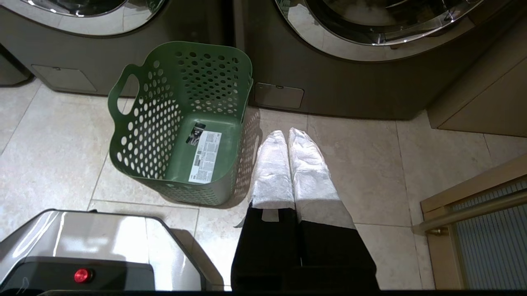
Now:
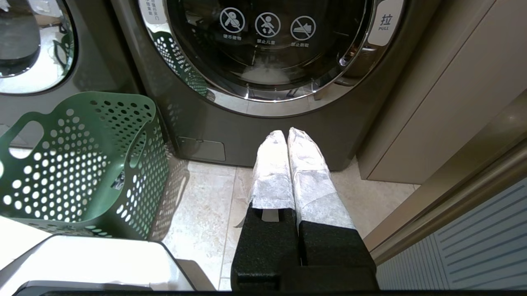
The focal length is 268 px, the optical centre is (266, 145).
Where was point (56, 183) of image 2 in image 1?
[148, 139]
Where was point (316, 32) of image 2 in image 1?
out of view
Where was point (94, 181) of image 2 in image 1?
[172, 137]
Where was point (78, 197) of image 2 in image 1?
[162, 153]
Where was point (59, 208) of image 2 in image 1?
[151, 164]
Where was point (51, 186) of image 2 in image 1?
[145, 142]
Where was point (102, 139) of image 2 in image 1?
[179, 93]
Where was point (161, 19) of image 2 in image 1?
out of view
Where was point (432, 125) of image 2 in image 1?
out of view
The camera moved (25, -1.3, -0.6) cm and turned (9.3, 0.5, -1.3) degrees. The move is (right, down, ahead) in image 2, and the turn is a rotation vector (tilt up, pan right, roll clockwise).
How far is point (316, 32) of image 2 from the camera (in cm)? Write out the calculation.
Match in image 1: out of view, so can't triangulate
Depth by eye ≈ 56.3 cm
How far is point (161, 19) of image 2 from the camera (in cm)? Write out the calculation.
Match in image 1: out of view, so can't triangulate
Depth by eye ≈ 55.6 cm
